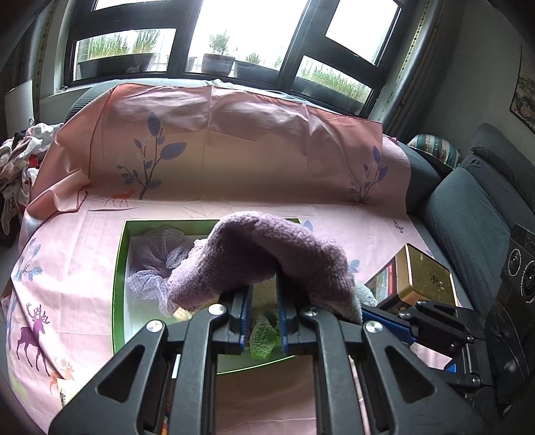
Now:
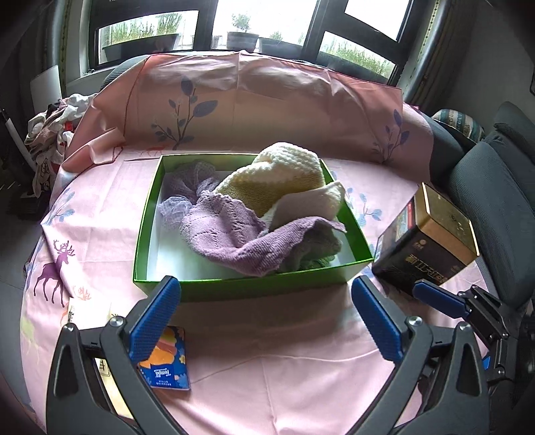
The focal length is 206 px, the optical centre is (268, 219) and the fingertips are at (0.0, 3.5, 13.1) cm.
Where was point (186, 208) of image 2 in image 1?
[157, 285]
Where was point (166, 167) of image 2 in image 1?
[131, 232]
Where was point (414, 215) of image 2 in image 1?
[395, 281]
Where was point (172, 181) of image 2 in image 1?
[139, 248]
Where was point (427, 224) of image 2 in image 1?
[409, 295]
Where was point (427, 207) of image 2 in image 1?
[409, 278]
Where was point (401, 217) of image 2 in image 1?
[381, 277]
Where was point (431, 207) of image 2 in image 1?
[413, 277]
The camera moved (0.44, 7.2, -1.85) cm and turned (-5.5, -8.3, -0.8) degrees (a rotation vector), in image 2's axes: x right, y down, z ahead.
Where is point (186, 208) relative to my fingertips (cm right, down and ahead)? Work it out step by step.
In image 1: (157, 285)
Lens distortion: too large to triangulate
Depth ≈ 25.2 cm
Right of the camera ≈ -10.7 cm
Down from the camera ≈ -1.3 cm
From the fingertips = (right, down, depth) - fingertips = (-10.7, -1.3, 25.2) - (0.0, 3.5, 13.1) = (-10.7, -4.8, 12.1) cm
Between the fingers? no
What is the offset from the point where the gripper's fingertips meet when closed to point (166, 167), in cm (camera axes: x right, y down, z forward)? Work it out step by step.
In image 1: (131, 232)
Lens distortion: too large to triangulate
Depth ≈ 28.4 cm
Right of the camera ≈ -15.9 cm
Down from the camera ≈ -8.0 cm
From the fingertips = (right, down, depth) - fingertips = (-15.9, -8.0, 28.4) - (0.0, 3.5, 13.1) = (-15.9, -11.5, 15.3) cm
Between the fingers? no
